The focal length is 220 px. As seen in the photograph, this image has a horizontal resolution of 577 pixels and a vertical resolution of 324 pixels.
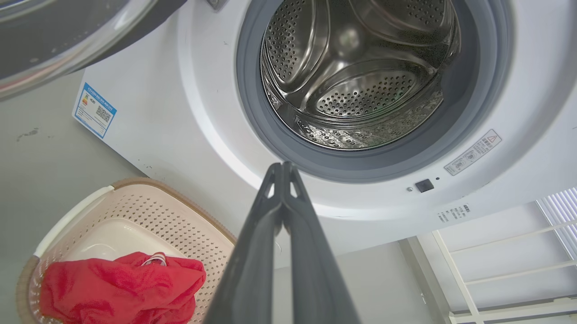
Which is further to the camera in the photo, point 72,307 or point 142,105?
point 142,105

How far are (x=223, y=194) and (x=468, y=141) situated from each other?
1.424 feet

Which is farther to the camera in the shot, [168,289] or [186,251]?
[186,251]

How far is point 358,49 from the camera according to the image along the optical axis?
613mm

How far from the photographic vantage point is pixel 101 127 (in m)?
0.435

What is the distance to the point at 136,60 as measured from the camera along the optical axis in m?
0.327

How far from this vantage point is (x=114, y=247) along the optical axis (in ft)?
1.353

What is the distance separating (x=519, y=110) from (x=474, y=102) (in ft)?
0.189

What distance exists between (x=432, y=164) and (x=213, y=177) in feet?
1.265

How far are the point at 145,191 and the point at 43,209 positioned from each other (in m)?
0.180

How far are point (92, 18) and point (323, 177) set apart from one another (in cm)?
35.0

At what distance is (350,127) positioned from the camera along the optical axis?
73.6 cm

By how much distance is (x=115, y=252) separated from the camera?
41.0cm

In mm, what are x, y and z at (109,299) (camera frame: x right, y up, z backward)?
(-251, -204, -301)

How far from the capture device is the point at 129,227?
1.457 feet

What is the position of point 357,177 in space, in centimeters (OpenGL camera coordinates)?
(12.2, -3.8, -38.6)

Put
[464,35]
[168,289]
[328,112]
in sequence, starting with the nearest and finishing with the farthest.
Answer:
[464,35]
[168,289]
[328,112]

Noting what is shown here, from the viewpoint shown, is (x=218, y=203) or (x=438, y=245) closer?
(x=218, y=203)

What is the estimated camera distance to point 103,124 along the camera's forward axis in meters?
0.430

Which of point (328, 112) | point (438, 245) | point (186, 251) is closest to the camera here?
point (186, 251)

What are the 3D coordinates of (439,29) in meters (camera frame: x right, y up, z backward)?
(0.383, 0.317, -0.540)

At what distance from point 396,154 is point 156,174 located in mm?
486

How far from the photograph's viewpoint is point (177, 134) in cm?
39.8
